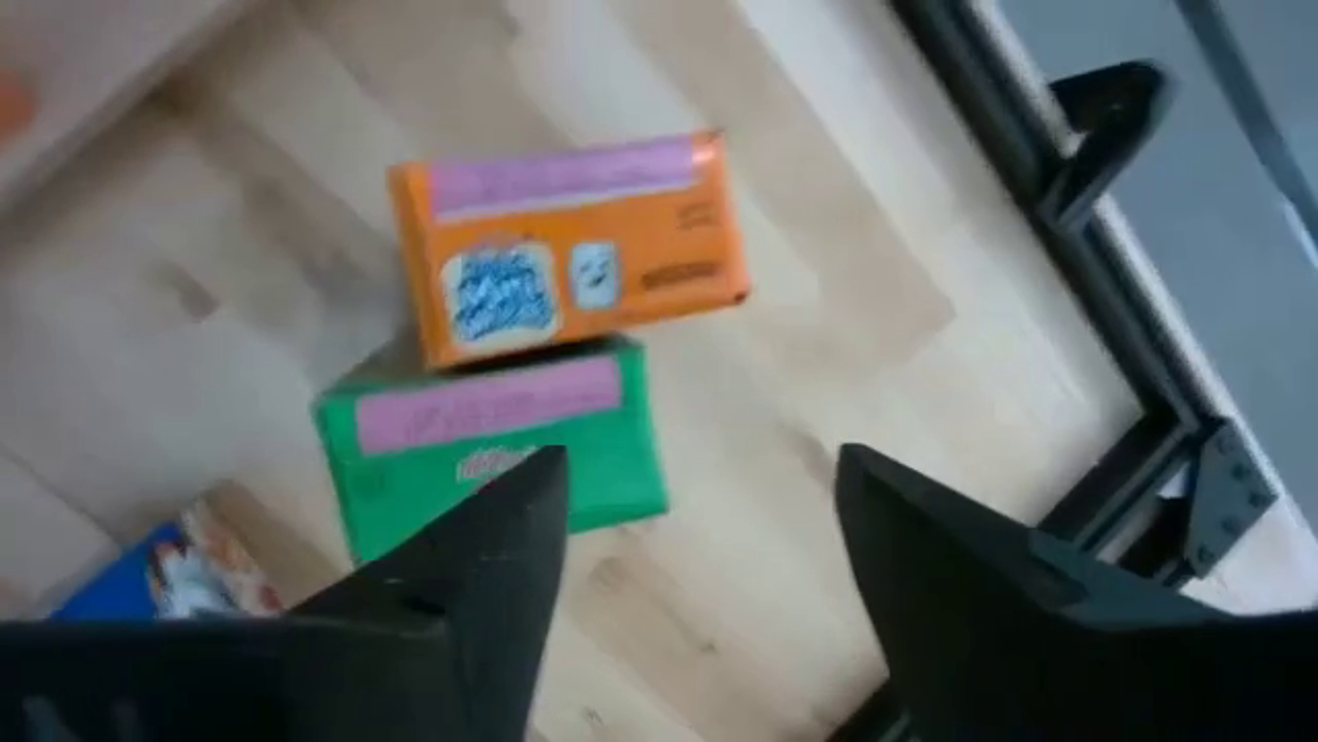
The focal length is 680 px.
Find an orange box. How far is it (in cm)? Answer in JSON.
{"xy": [569, 246], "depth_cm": 14.4}
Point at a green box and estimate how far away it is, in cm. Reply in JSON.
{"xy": [419, 435], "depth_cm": 14.5}
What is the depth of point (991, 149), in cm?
29.4
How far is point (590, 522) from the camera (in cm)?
15.7
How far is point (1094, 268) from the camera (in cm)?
30.1
